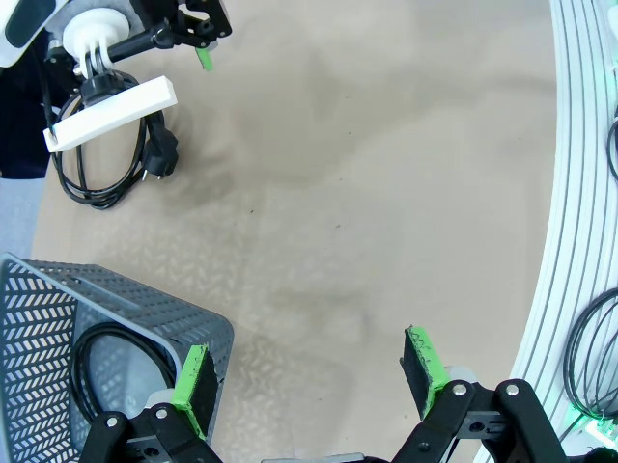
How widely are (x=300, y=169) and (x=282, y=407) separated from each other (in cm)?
23.6

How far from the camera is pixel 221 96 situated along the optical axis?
33.5 centimetres

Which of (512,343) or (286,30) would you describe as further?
(286,30)

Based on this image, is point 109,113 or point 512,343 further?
point 512,343

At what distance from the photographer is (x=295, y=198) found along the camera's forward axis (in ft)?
1.07

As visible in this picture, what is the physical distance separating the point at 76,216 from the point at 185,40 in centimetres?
27.2

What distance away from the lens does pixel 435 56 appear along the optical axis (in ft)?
1.02

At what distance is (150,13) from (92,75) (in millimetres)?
45

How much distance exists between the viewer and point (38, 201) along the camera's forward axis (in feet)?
3.88

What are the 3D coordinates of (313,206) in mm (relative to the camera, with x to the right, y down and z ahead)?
(-2, -40, 323)

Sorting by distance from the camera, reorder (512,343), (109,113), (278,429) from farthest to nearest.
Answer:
(278,429), (512,343), (109,113)

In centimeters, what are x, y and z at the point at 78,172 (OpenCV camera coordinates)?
(-28.6, -9.4, 34.7)

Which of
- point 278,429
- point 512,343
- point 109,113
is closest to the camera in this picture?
point 109,113

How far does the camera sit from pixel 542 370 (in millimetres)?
299

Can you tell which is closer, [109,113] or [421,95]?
[109,113]

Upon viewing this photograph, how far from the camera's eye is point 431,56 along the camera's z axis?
312mm

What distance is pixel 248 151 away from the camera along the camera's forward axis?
330 millimetres

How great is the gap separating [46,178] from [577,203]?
64.2cm

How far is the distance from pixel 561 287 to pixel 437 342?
0.15 m

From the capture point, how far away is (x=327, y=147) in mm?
322

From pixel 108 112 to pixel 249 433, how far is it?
1.058 ft

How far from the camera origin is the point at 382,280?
1.035ft

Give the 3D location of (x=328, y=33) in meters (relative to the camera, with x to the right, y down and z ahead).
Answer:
(0.014, -0.231, 0.324)
